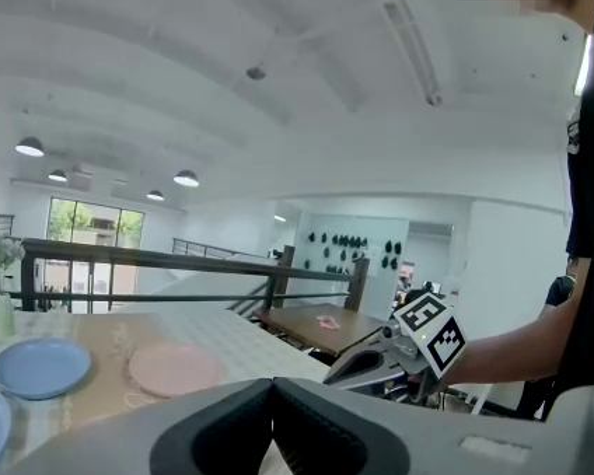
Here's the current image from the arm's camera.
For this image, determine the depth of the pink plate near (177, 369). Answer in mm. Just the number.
446

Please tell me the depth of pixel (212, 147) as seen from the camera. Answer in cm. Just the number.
435.1

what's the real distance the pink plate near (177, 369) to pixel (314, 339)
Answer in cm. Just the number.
69.8

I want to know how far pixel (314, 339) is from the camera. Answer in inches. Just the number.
38.7

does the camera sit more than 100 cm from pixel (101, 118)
Yes

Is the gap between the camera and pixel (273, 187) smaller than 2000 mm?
No

